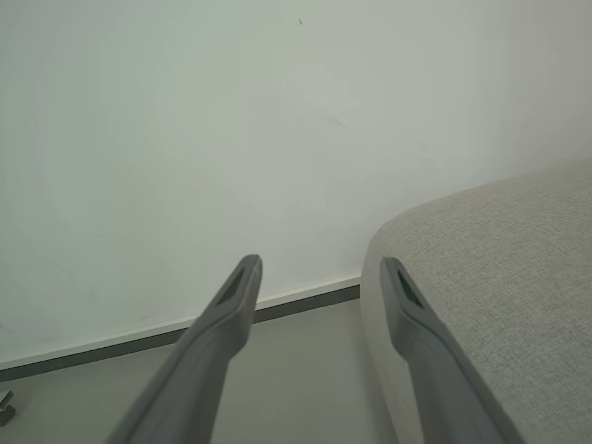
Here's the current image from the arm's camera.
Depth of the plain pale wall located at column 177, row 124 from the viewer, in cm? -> 56.9 cm.
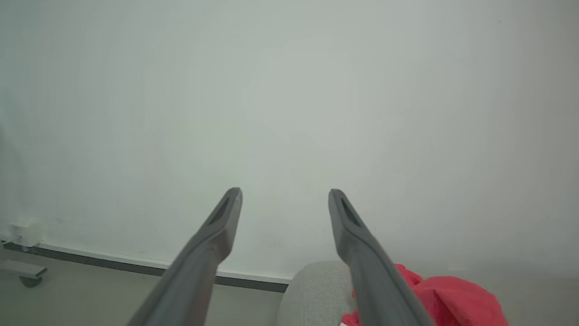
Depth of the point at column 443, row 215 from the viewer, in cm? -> 69.7 cm.
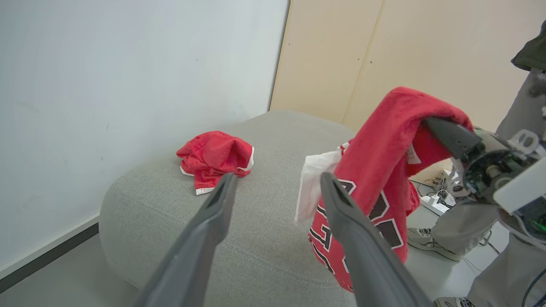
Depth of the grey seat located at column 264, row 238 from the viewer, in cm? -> 36.3 cm.
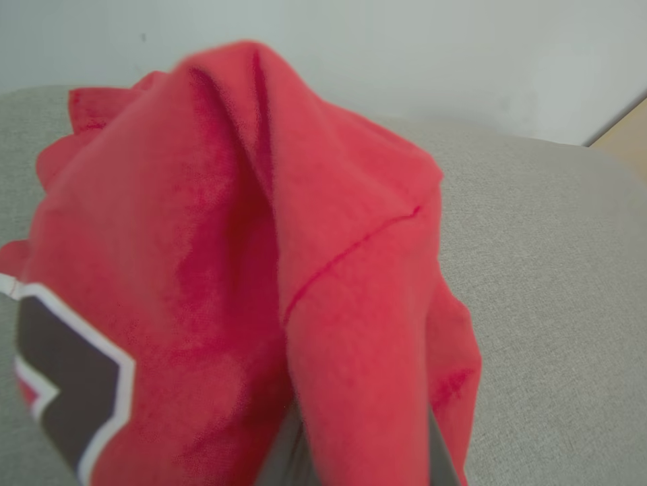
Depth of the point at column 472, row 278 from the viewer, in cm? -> 23.2 cm.
